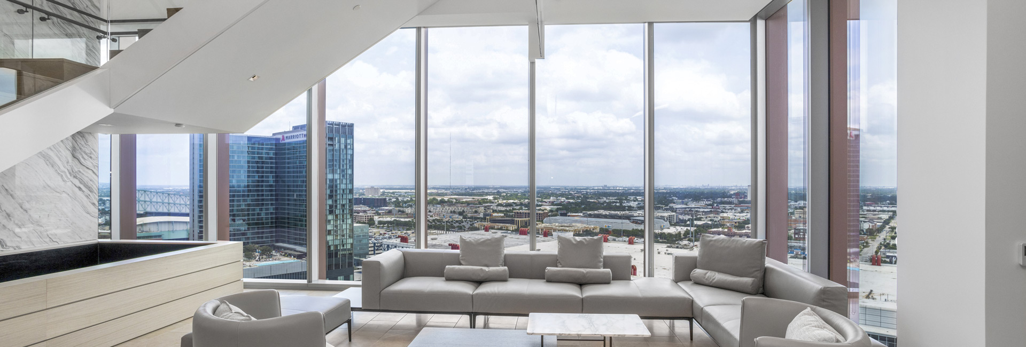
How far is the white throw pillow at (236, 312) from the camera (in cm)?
244.7
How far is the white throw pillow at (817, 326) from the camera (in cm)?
227.5
